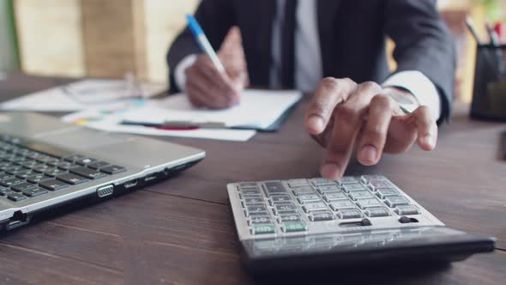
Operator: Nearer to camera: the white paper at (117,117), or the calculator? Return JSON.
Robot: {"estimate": "calculator"}
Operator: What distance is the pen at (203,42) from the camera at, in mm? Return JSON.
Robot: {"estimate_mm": 839}
